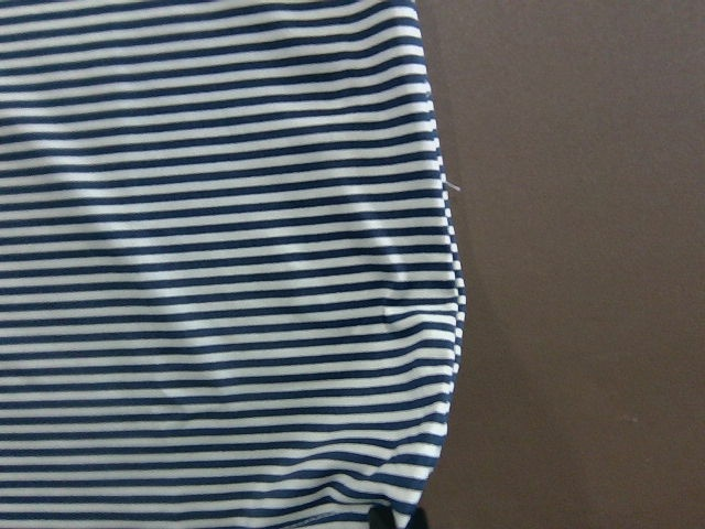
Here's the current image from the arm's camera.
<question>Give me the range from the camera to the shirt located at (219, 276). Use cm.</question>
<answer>18.9</answer>
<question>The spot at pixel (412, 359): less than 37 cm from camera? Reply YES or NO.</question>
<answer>YES</answer>
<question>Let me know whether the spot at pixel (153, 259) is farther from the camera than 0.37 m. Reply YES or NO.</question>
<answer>NO</answer>
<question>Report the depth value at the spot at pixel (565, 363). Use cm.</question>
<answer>18.4</answer>
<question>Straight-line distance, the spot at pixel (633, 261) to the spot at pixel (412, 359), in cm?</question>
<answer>8.7</answer>
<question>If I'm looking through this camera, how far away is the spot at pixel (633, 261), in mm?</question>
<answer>182</answer>
